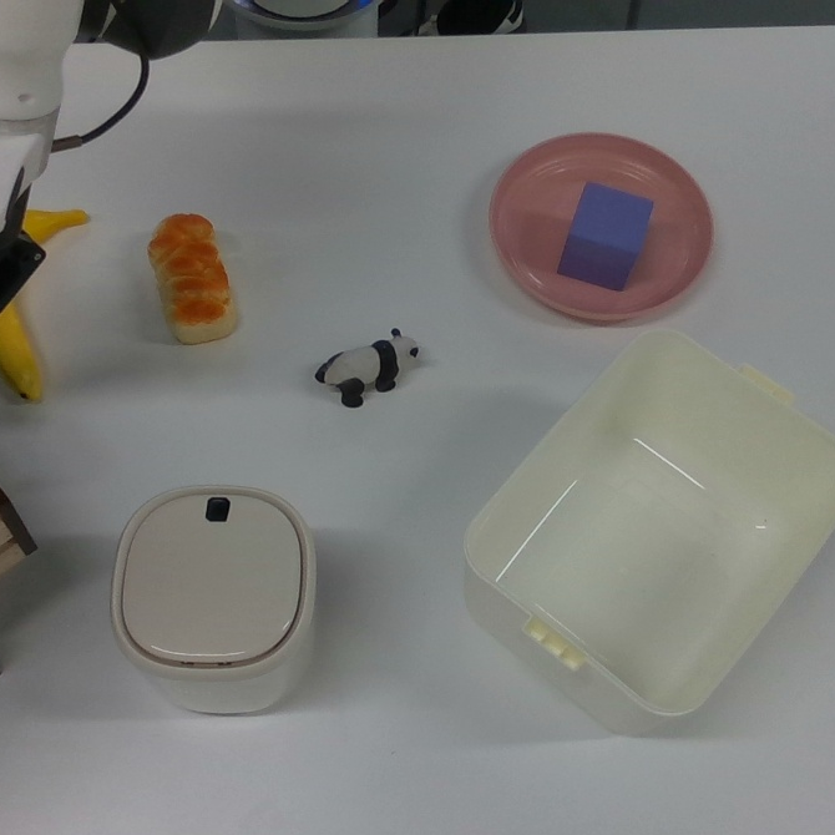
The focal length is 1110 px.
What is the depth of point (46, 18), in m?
0.573
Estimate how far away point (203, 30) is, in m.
0.685
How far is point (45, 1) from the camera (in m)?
0.567
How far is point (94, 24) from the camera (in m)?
0.670
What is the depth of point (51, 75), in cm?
61.3
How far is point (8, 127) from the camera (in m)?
0.612
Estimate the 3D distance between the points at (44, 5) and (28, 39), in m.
0.020
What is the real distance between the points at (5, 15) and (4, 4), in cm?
0.6
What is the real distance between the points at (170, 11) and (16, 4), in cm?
11.8
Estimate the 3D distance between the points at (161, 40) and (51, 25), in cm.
10.5
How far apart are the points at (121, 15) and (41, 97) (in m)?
0.084
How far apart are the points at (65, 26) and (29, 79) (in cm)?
3.5
